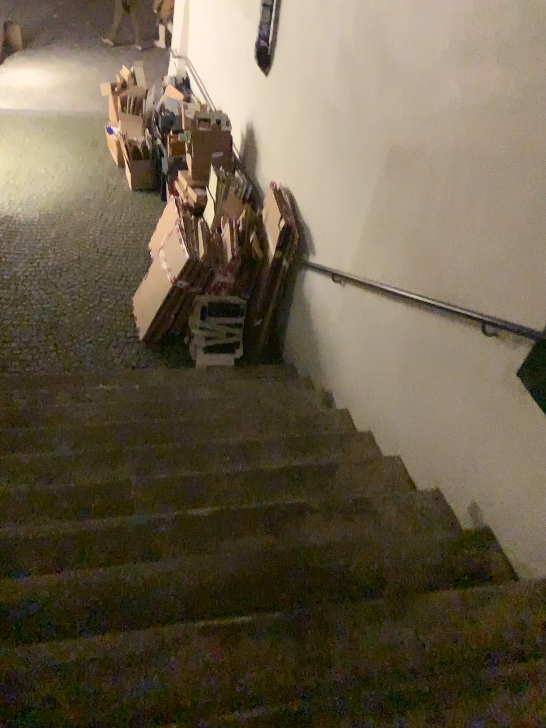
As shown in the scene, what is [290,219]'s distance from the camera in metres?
4.35

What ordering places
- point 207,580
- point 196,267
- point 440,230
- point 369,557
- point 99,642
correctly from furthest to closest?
point 196,267 → point 440,230 → point 369,557 → point 207,580 → point 99,642

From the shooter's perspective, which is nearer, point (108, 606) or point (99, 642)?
point (99, 642)

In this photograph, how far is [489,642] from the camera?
6.20 feet

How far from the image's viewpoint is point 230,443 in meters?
3.33

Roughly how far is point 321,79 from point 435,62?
131 centimetres

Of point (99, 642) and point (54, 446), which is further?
point (54, 446)

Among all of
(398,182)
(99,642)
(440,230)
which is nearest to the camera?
(99,642)

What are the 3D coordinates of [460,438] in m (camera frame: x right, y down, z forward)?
(0.79, 0.34, 2.55)

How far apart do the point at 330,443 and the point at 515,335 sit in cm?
146

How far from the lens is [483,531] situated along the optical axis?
239cm

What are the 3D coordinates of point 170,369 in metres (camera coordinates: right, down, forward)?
(-0.77, 0.10, 4.59)

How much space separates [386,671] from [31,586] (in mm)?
1157

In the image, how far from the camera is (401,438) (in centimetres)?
306

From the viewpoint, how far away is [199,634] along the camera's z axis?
71.5 inches

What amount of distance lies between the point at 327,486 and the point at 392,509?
14.1 inches

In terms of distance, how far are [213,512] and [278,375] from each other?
2111 millimetres

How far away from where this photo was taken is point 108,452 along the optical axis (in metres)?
3.13

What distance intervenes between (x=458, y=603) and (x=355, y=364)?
172cm

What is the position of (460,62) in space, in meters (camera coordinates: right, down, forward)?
(0.75, -1.16, 2.39)

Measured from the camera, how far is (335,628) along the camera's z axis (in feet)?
6.22

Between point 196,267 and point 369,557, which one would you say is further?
point 196,267

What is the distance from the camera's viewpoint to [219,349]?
470 cm
